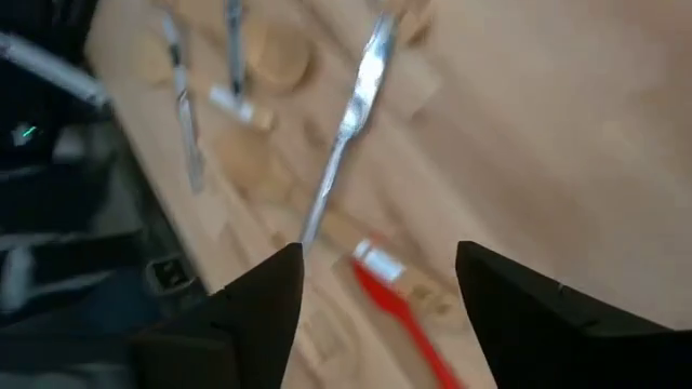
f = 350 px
distance camera point (524,43)
A. 436 millimetres
B. 217 millimetres
=> B
Okay, point (81,111) versus point (542,243): which one's closer to the camera?
A. point (81,111)
B. point (542,243)
=> B
Of the two, point (277,72) and point (457,168), which is closest to the camera?
A. point (277,72)
B. point (457,168)
=> B
Based on this photo, what's the distance between point (81,111) and point (542,243)?
A. 1447 millimetres
B. 750 millimetres
=> B
How far apart are point (457,168) and point (524,43) in real space, point to point?
A. 88 millimetres
B. 46 millimetres
=> A
